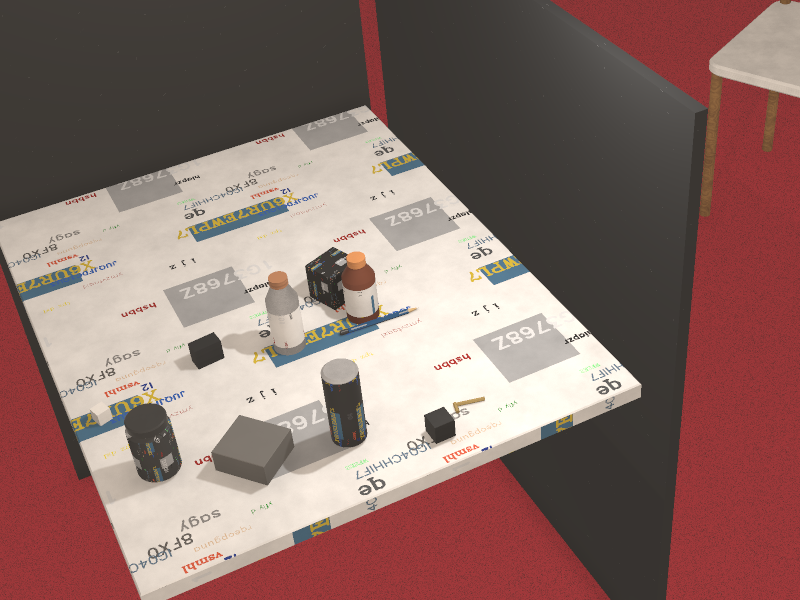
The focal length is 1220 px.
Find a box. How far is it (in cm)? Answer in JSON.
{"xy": [253, 449], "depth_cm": 172.8}
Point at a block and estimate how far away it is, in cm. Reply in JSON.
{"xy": [206, 350], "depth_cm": 191.8}
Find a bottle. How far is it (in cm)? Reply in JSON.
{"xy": [284, 315], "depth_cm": 188.8}
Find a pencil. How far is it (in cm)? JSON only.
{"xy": [376, 321], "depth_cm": 197.5}
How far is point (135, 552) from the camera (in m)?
1.65
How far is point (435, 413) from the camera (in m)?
1.76
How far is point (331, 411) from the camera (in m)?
1.73
